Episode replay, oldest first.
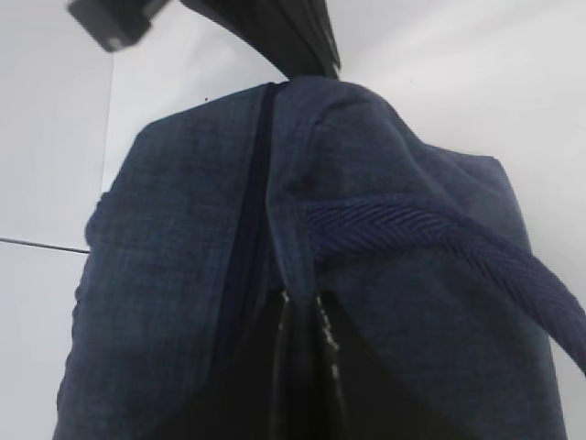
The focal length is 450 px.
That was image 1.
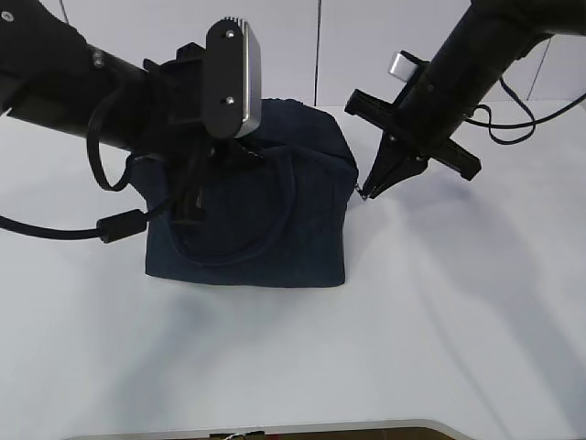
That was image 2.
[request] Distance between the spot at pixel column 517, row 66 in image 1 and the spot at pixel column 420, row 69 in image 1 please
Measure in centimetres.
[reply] 5.8
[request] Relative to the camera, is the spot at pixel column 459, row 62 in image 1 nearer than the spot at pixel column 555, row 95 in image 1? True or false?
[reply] False.
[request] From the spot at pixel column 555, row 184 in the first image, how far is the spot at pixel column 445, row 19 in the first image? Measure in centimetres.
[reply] 13.2
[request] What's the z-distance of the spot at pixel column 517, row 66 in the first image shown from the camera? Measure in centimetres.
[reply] 25.9
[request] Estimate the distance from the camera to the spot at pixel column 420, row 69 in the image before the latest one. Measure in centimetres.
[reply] 29.6
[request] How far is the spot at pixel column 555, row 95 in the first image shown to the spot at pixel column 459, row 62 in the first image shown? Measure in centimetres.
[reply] 6.1
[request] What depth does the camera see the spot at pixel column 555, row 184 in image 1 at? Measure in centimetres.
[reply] 23.2
